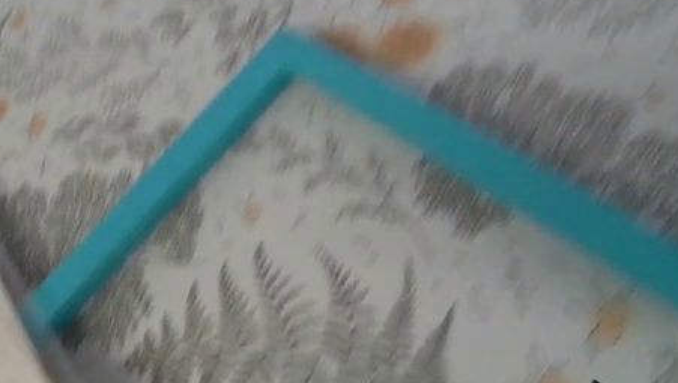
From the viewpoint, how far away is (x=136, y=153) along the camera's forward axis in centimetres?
35.8

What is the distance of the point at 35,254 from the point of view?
0.34 metres

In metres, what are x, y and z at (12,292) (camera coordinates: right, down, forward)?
(-0.169, 0.052, 0.313)

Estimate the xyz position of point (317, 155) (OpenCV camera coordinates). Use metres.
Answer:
(-0.012, -0.018, 0.324)

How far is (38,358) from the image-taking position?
28.1cm

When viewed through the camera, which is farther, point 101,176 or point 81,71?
point 81,71

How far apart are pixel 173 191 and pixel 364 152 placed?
0.318ft

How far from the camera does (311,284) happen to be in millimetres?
293

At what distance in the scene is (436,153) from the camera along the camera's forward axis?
0.965ft

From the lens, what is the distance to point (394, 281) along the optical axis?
0.28m

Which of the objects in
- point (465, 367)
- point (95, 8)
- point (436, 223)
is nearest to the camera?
point (465, 367)

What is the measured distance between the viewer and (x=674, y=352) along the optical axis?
0.24 m

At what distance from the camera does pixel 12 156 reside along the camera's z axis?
38.5 cm

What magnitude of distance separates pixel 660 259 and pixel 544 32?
0.13m

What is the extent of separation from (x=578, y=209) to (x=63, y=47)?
33.4 cm

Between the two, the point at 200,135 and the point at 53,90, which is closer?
the point at 200,135

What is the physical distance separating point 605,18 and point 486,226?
115 mm

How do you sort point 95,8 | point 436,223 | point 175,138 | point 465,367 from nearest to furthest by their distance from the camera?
point 465,367, point 436,223, point 175,138, point 95,8

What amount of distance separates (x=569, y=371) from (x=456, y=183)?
9.2cm

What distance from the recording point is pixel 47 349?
29.2 centimetres

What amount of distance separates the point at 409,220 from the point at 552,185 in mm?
61

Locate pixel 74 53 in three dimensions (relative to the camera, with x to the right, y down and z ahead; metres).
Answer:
(-0.176, -0.092, 0.413)

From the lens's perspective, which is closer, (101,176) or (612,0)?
(612,0)
